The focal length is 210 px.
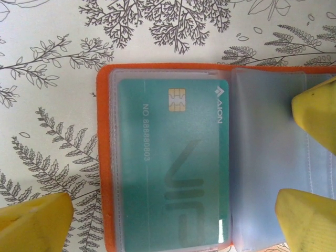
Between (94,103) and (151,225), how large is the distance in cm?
7.0

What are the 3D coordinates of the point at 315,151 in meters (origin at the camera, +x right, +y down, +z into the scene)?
(0.082, 0.014, 0.114)

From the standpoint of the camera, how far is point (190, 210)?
0.346 feet

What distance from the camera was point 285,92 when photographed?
111 mm

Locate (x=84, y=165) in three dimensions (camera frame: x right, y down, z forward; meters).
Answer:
(-0.046, 0.021, 0.110)

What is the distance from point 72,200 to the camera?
11.0 cm

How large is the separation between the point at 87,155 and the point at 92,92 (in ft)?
0.110

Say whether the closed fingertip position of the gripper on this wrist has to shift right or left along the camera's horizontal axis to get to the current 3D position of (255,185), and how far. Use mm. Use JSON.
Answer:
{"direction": "right", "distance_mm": 44}

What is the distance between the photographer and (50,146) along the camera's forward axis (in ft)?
0.352

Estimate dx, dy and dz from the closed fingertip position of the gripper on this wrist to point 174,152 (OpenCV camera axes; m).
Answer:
(0.000, -0.021, 0.009)

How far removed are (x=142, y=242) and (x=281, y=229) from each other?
76 mm

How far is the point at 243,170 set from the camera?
0.108 m

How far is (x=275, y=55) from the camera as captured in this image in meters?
0.119

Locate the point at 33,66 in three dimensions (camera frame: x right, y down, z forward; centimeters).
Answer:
(-7.0, -3.1, 10.4)

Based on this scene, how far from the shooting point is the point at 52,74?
0.105 meters

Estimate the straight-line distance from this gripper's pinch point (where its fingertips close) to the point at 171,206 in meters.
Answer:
0.013

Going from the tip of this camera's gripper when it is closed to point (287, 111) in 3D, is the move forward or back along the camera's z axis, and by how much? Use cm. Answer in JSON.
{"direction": "forward", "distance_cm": 1.8}

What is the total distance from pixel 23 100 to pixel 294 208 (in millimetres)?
135

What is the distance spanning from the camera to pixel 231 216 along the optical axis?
0.368ft

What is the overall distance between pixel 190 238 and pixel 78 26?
12.5cm

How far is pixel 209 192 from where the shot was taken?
0.106 m
